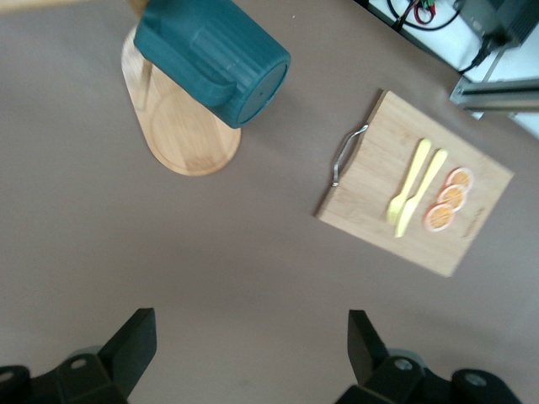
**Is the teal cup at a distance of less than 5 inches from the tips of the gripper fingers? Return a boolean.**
False

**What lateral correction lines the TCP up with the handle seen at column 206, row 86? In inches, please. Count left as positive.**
+1.4

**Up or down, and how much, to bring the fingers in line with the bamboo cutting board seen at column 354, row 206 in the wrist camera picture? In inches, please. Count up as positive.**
+1.0

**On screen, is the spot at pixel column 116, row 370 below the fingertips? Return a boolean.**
True

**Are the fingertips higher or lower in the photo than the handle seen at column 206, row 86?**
Lower

